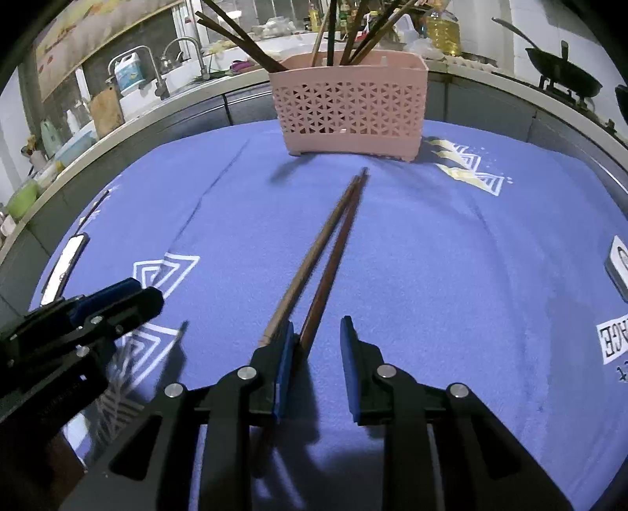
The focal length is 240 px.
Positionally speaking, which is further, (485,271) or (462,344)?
(485,271)

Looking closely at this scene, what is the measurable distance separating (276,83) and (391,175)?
0.152m

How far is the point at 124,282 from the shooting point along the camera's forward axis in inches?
4.74

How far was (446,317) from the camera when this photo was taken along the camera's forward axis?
0.122 metres

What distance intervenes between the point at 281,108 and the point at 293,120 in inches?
0.75

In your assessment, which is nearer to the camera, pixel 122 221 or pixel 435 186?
pixel 435 186

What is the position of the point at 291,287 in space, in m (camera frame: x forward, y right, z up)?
(0.148, -0.015, -0.011)

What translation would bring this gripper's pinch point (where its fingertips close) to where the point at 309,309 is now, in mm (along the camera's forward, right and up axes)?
(9, -5, 13)

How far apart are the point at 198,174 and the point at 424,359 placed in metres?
0.317

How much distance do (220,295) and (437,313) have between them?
5.38 inches

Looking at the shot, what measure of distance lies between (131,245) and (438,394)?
0.941 ft

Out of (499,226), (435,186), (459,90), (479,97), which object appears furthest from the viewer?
(459,90)

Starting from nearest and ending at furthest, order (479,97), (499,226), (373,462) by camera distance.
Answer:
(373,462) < (499,226) < (479,97)

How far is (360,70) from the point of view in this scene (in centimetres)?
16.3

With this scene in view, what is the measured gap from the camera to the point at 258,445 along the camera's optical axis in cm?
9.5

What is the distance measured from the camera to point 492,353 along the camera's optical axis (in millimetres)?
102

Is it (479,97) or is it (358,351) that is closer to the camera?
(358,351)

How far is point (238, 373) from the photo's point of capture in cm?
7.7

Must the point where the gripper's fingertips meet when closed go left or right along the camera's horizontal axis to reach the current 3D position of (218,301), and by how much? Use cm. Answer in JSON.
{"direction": "left", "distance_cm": 6.6}

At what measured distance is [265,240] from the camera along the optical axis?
0.582 feet

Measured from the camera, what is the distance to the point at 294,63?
222 millimetres

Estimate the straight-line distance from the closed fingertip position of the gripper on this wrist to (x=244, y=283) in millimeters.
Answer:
62

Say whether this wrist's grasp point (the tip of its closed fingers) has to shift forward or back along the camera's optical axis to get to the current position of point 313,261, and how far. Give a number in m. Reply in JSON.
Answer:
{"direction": "forward", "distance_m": 0.030}

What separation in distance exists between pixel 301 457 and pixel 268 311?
85 mm

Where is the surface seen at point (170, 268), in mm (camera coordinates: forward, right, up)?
(173, -120, 0)

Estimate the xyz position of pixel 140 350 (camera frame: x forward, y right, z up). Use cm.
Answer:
(13.4, -12.6, -5.8)

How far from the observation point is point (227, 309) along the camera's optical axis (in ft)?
0.481
